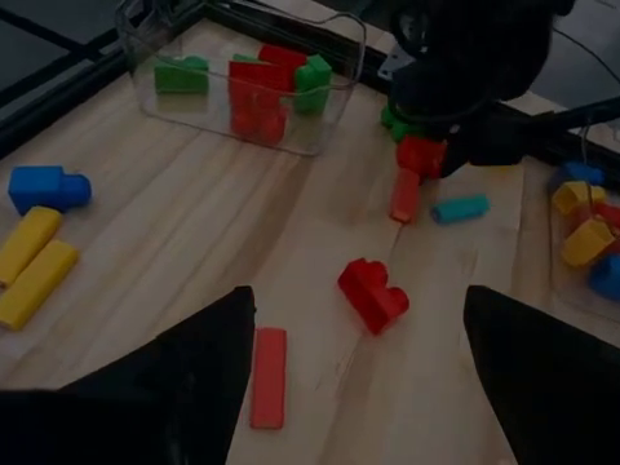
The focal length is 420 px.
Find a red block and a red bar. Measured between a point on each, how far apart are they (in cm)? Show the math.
Red block: pixel (373, 293), depth ~ 36.9 cm
Red bar: pixel (268, 375), depth ~ 32.5 cm
Difference in the image plane ~ 10.4 cm
Depth difference = 36.9 - 32.5 = 4.4 cm
Distance = sqrt(difference in the image plane**2 + depth difference**2) = sqrt(10.4**2 + 4.4**2) = 11.3 cm
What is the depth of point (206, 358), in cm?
7.3
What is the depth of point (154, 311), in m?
0.35
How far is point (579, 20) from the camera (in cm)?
324.6
